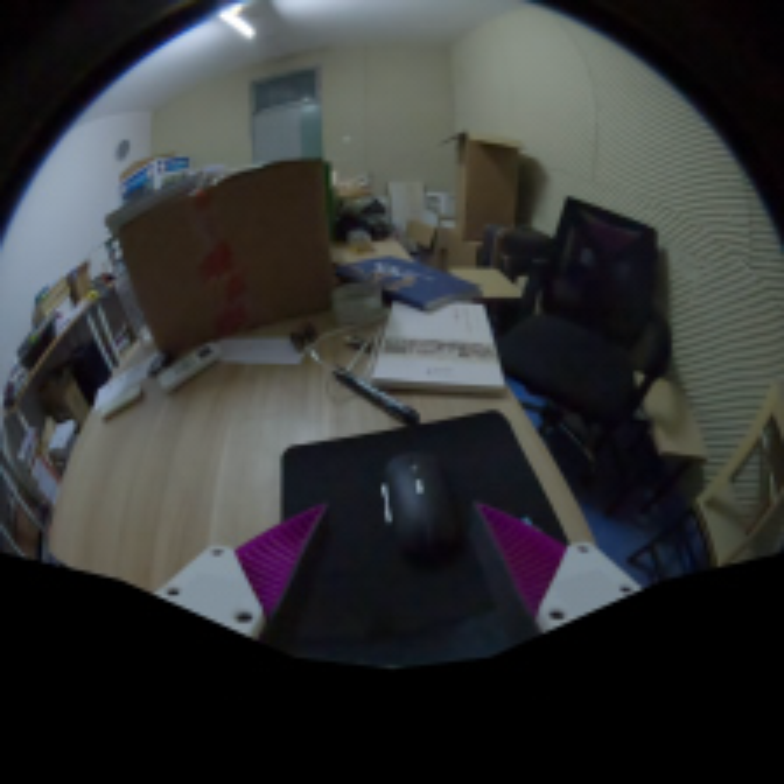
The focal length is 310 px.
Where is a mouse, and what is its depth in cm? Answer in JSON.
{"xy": [421, 512], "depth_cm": 22.7}
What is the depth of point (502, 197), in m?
1.639
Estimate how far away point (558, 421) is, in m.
1.192
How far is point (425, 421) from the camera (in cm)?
35.6
